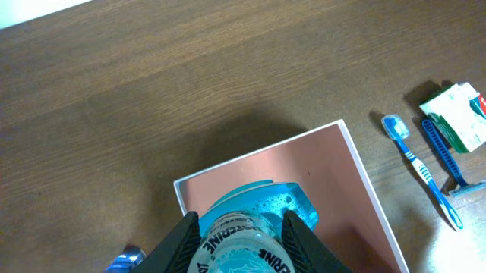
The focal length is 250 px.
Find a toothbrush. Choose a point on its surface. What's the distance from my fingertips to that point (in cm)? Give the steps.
Where the fingertips would meet: at (241, 224), depth ≈ 9.5 cm
Toothbrush: at (393, 124), depth ≈ 33.9 cm
Forward = object depth − fingertip depth = 33.9 − 9.5 = 24.4 cm
Right of the fingertips ≈ 20.9 cm
Down from the fingertips ≈ -5.1 cm
Straight-line distance = √(forward² + right² + down²) = √(24.4² + 20.9² + (-5.1)²) = 32.5 cm
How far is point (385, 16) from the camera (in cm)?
38.6
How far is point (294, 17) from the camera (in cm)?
38.1
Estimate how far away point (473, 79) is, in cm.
37.5
